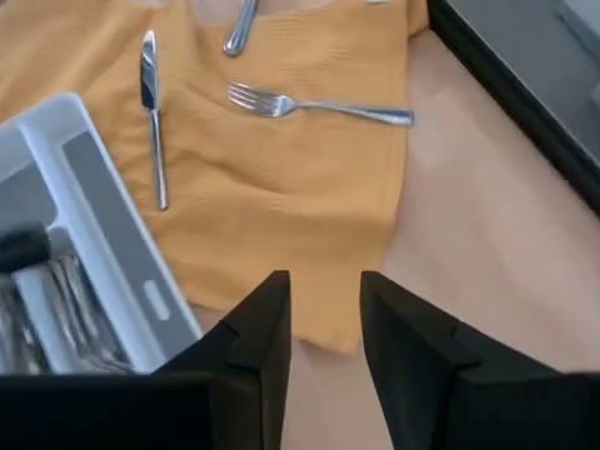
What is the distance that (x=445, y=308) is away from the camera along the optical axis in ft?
1.196

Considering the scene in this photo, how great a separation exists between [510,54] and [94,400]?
65.77 inches

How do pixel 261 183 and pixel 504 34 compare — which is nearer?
pixel 261 183

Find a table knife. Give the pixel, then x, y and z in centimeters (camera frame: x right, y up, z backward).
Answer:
(158,160), at (-14.8, 6.7, -42.0)

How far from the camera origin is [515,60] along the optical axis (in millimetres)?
1398

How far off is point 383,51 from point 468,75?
0.091 meters

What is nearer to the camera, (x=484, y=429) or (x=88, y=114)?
(x=484, y=429)

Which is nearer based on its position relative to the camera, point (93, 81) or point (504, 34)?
point (93, 81)

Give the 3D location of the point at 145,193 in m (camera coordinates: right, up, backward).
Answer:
(-0.159, 0.033, -0.413)

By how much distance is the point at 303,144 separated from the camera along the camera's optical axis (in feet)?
1.350

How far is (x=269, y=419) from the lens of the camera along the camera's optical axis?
6.8 cm

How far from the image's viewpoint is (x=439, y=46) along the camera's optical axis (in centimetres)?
43.8

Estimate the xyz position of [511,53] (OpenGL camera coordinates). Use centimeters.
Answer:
(72.7, 59.0, -140.8)

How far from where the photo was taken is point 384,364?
0.285 ft

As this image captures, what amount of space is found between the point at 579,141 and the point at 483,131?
0.272ft

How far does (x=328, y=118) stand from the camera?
1.372 ft

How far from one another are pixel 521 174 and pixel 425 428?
384 mm

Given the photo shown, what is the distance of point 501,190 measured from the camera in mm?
389
